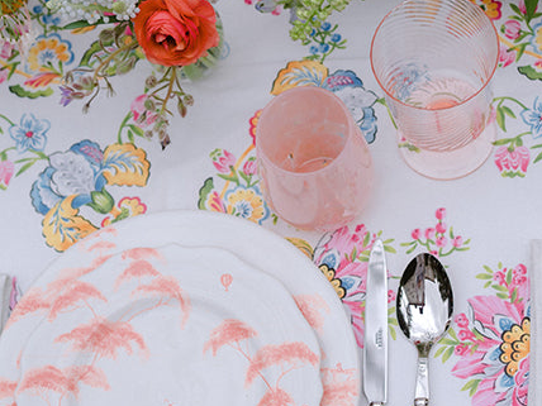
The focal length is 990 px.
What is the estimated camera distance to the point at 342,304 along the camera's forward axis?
1038 mm

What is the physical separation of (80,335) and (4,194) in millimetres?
214

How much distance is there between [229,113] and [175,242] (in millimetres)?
165

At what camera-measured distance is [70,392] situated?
3.44 feet

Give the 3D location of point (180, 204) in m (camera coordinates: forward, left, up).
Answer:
(1.12, 0.10, 0.00)

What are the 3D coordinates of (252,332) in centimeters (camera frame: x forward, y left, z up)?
(103, 2, -13)

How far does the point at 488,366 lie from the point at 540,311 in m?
0.08

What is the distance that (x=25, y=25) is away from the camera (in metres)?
1.13

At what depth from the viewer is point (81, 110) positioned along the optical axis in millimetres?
1183

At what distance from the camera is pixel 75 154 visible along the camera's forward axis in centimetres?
116

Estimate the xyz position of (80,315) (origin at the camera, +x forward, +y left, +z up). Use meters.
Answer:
(1.06, 0.20, -0.12)

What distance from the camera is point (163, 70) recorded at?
3.81ft

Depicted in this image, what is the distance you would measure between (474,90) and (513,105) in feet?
0.20

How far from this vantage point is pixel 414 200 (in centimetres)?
107

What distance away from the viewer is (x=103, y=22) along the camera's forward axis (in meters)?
1.08

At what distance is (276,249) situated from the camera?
1.06m

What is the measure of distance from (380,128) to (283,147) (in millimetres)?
138

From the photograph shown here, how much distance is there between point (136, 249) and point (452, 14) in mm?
417
